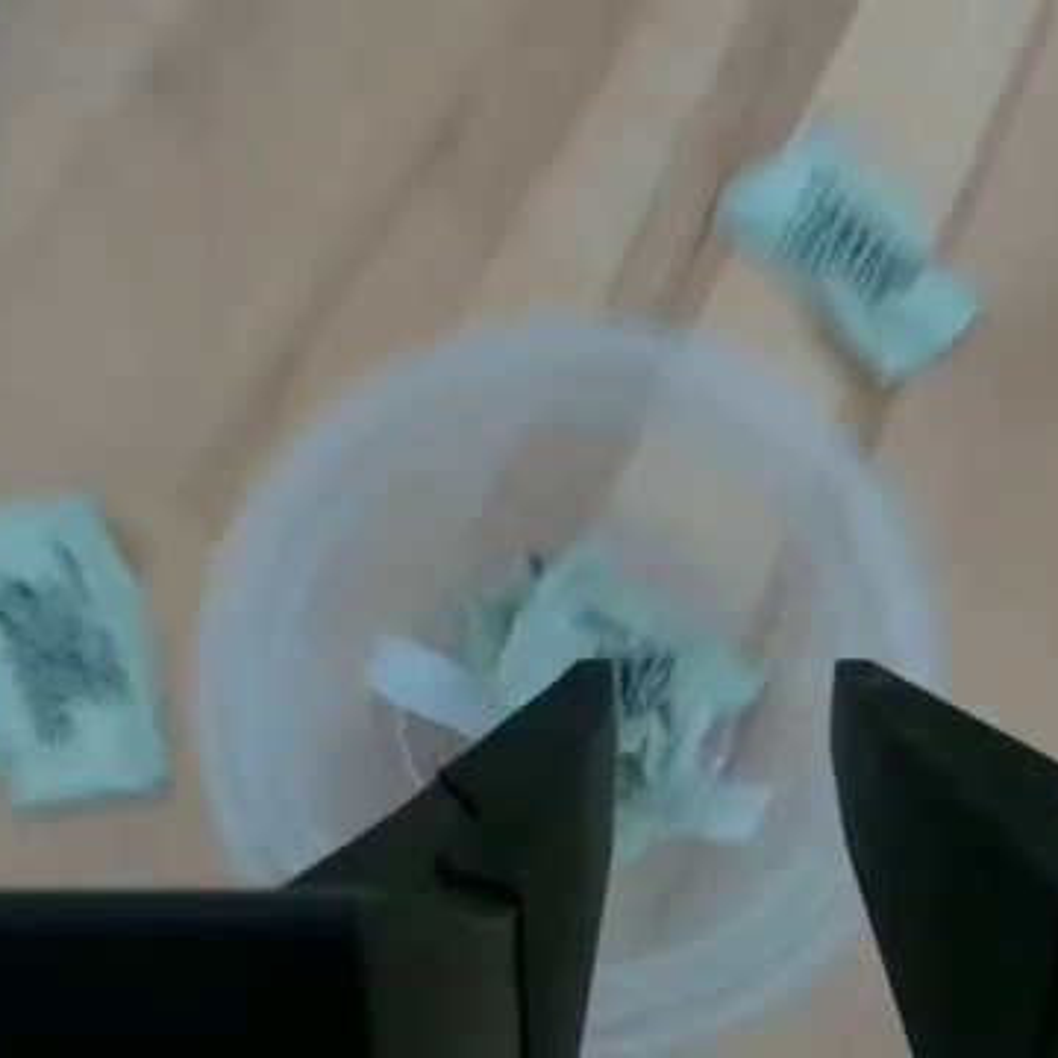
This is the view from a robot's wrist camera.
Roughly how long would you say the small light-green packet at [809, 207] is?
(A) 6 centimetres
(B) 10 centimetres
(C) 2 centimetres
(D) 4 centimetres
(A)
